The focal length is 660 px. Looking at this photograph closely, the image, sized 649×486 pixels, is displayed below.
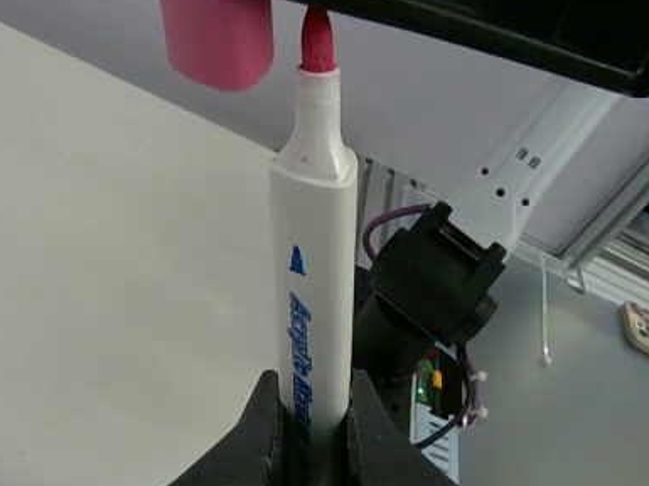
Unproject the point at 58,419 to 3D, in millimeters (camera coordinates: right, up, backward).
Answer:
(-164, -108, -397)

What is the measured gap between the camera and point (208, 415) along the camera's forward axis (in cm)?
44.5

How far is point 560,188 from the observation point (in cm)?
77.6

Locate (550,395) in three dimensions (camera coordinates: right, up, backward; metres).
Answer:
(0.216, -0.146, -0.621)

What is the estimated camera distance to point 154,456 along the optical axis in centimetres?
40.6

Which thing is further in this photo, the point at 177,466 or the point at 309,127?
the point at 177,466

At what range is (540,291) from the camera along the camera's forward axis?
75.0 cm

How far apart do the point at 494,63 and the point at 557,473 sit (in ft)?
1.359

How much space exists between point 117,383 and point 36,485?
0.284 ft

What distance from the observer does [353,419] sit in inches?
4.32

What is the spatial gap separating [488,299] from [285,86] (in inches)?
15.27

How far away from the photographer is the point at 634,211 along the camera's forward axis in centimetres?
76.3

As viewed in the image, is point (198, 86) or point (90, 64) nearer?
point (90, 64)

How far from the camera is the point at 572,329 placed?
71.8 cm

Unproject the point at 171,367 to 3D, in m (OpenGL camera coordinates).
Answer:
(-0.108, -0.088, -0.461)

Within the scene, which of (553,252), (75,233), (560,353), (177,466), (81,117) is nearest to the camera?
(177,466)

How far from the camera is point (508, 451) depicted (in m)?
0.544

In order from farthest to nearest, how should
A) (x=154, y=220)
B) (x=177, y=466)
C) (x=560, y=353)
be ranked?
1. (x=560, y=353)
2. (x=154, y=220)
3. (x=177, y=466)

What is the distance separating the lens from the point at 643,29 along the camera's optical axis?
0.111 m

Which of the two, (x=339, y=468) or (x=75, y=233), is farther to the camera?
(x=75, y=233)

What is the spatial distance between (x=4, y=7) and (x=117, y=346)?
47.0cm

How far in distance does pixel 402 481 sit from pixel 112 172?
0.545 meters

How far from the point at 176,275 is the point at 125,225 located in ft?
0.207
